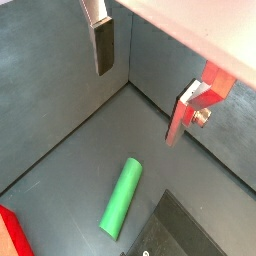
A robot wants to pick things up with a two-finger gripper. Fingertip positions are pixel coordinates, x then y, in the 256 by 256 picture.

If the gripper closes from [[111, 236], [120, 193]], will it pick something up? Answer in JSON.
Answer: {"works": false, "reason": "too_narrow"}

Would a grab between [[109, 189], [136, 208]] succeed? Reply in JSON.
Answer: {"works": true}

